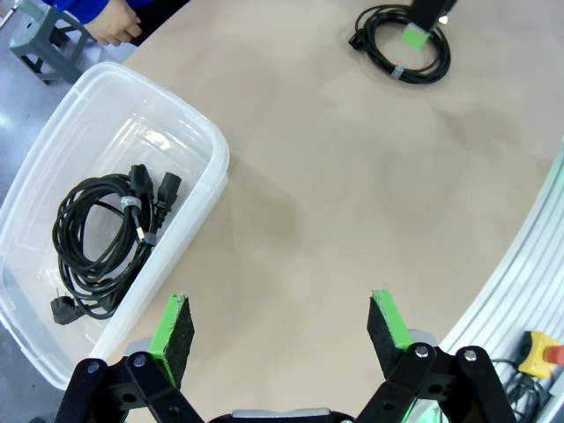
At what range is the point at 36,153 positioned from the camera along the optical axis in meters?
0.29

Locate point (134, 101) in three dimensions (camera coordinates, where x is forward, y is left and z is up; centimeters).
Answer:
(35.1, 18.1, 14.4)

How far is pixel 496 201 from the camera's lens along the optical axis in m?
0.36

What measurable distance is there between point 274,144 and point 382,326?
0.30 meters

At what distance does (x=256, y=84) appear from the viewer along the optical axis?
1.289 ft

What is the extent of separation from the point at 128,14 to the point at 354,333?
0.67m

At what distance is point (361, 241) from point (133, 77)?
1.015 ft

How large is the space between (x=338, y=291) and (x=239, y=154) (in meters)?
0.20

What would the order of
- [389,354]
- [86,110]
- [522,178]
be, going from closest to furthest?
[389,354] < [86,110] < [522,178]

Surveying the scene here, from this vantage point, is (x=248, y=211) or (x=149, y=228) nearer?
(x=149, y=228)

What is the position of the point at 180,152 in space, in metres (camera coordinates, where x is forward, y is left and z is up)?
(0.379, 0.124, 0.081)

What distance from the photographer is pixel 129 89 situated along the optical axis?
1.017 ft

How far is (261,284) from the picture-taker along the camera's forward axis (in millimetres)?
367

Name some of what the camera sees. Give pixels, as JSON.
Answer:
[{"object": "bundled power cable", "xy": [106, 238]}, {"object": "clear plastic bin", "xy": [208, 144]}]

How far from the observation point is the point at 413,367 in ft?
0.28

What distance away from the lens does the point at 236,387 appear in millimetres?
356

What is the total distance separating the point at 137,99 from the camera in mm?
338

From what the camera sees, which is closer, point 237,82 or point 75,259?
point 75,259
